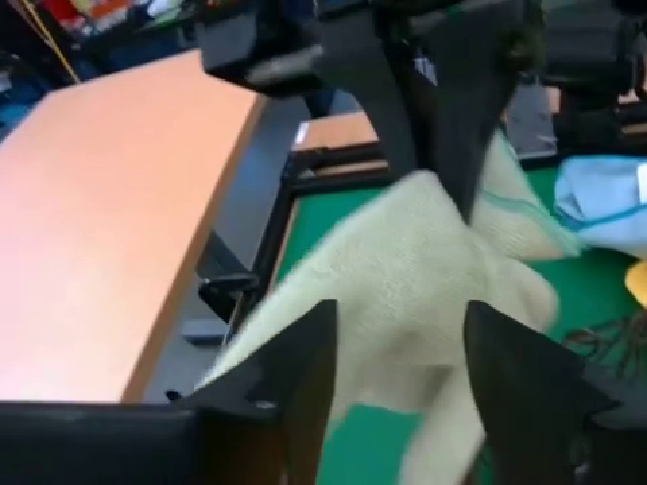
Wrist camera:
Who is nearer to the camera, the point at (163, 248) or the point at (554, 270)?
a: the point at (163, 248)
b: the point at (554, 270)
b

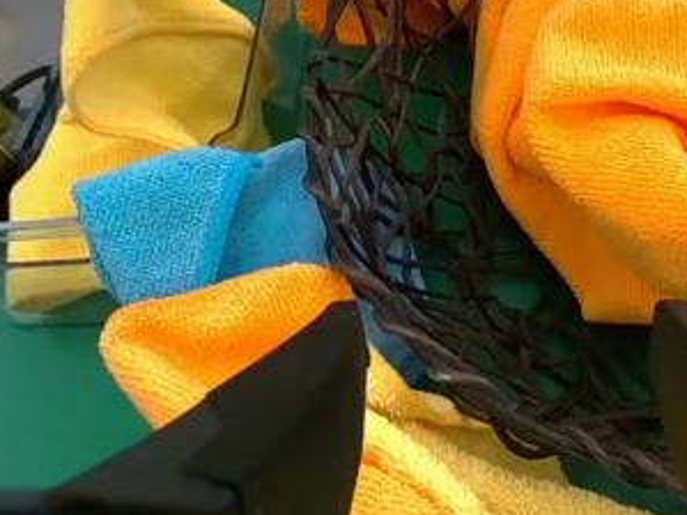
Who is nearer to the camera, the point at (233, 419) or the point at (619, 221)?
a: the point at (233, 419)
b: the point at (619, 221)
a

